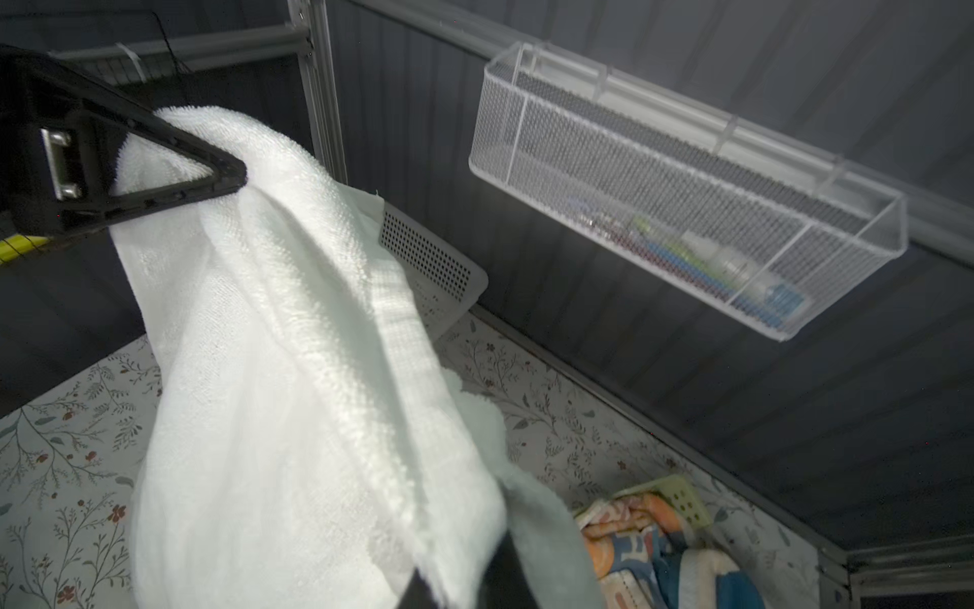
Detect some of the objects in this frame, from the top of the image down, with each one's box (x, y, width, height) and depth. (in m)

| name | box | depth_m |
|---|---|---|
| white mesh basket | [470, 44, 437, 296] | 0.309 |
| green plastic basket | [613, 474, 100, 55] | 0.497 |
| colorful patterned towel | [576, 492, 188, 117] | 0.428 |

